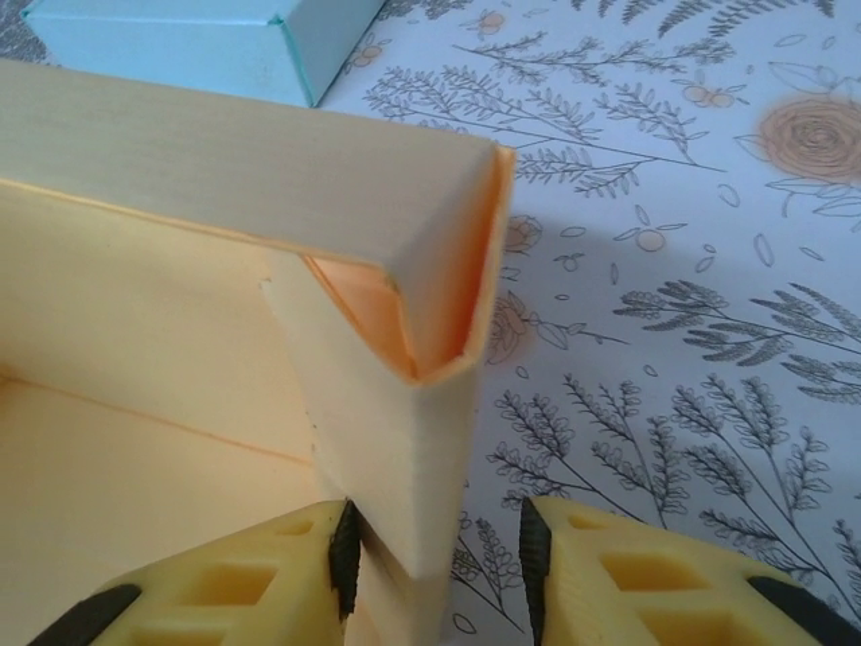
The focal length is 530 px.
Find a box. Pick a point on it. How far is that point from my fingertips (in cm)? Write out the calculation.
Where the fingertips would meet: pixel (441, 522), depth: about 9.3 cm
Box: pixel (271, 50), depth: about 21.8 cm
Forward = object depth - fingertip depth = 21.8 - 9.3 = 12.5 cm
Right of the fingertips: about -7.0 cm
Down from the fingertips: about -15.0 cm
Distance = sqrt(forward^2 + right^2 + down^2) = sqrt(12.5^2 + (-7.0)^2 + (-15.0)^2) = 20.7 cm
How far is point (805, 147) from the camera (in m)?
0.187
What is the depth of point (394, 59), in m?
0.253
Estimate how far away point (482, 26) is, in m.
0.255
